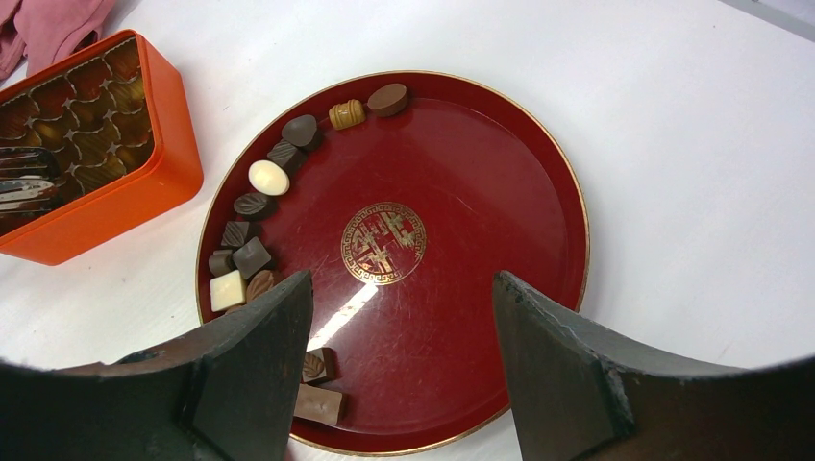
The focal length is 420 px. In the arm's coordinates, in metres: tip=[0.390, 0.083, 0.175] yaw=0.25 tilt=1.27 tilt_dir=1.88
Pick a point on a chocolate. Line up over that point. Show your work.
Chocolate: pixel (268, 177)
Where the gripper would land: (443, 337)
Offset right in the image ≈ -0.144 m
Offset up in the image ≈ 0.136 m
Image right, in the arm's axes = (cos(yaw), sin(yaw)) = (cos(0.25), sin(0.25)) = (0.969, 0.247)
Image up, in the arm's axes = (-sin(yaw), cos(yaw)) = (-0.247, 0.969)
Move = offset right × image right + offset up × image up = -0.144 × (0.969, 0.247) + 0.136 × (-0.247, 0.969) = (-0.173, 0.096) m
Goal = tip + move = (0.390, 0.083) + (-0.173, 0.096) = (0.217, 0.179) m
Length of the move = √((-0.173)² + 0.096²) = 0.198 m
Already lined up (within 0.02 m)? 0.198 ≥ 0.02, so no
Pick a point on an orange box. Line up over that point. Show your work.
Orange box: pixel (115, 216)
Where the gripper would land: (443, 337)
Offset right in the image ≈ -0.291 m
Offset up in the image ≈ 0.110 m
Image right, in the arm's axes = (cos(yaw), sin(yaw)) = (cos(0.25), sin(0.25)) = (0.969, 0.247)
Image up, in the arm's axes = (-sin(yaw), cos(yaw)) = (-0.247, 0.969)
Move = offset right × image right + offset up × image up = -0.291 × (0.969, 0.247) + 0.110 × (-0.247, 0.969) = (-0.309, 0.035) m
Goal = tip + move = (0.390, 0.083) + (-0.309, 0.035) = (0.081, 0.118) m
Length of the move = √((-0.309)² + 0.035²) = 0.311 m
Already lined up (within 0.02 m)? 0.311 ≥ 0.02, so no
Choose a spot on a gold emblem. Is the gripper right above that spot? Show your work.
Gold emblem: pixel (382, 242)
Where the gripper would land: (443, 337)
Offset right in the image ≈ -0.046 m
Offset up in the image ≈ 0.075 m
Image right, in the arm's axes = (cos(yaw), sin(yaw)) = (cos(0.25), sin(0.25)) = (0.969, 0.247)
Image up, in the arm's axes = (-sin(yaw), cos(yaw)) = (-0.247, 0.969)
Move = offset right × image right + offset up × image up = -0.046 × (0.969, 0.247) + 0.075 × (-0.247, 0.969) = (-0.063, 0.061) m
Goal = tip + move = (0.390, 0.083) + (-0.063, 0.061) = (0.327, 0.144) m
Length of the move = √((-0.063)² + 0.061²) = 0.088 m
Lined up (within 0.02 m)? 0.088 ≥ 0.02, so no
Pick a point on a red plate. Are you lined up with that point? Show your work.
Red plate: pixel (461, 221)
Where the gripper would land: (443, 337)
Offset right in the image ≈ 0.017 m
Offset up in the image ≈ 0.087 m
Image right, in the arm's axes = (cos(yaw), sin(yaw)) = (cos(0.25), sin(0.25)) = (0.969, 0.247)
Image up, in the arm's axes = (-sin(yaw), cos(yaw)) = (-0.247, 0.969)
Move = offset right × image right + offset up × image up = 0.017 × (0.969, 0.247) + 0.087 × (-0.247, 0.969) = (-0.005, 0.089) m
Goal = tip + move = (0.390, 0.083) + (-0.005, 0.089) = (0.385, 0.172) m
Length of the move = √((-0.005)² + 0.089²) = 0.089 m
Lined up (within 0.02 m)? 0.089 ≥ 0.02, so no
